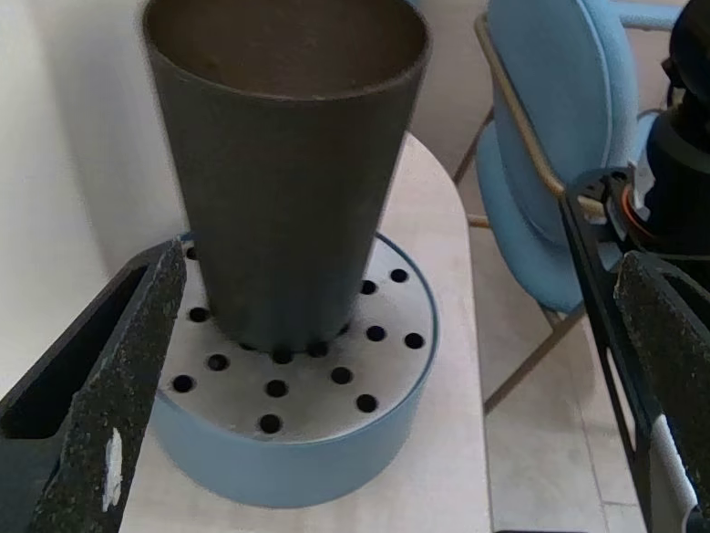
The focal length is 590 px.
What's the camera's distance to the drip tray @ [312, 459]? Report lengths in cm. ~20.2 cm
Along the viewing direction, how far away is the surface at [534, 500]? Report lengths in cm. ~104.1 cm
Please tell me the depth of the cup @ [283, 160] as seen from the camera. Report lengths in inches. ~5.9 in
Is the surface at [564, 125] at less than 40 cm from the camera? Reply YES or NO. NO
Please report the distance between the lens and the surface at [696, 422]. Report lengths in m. ~0.096 m
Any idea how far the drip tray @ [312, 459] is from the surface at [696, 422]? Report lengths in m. ~0.134 m
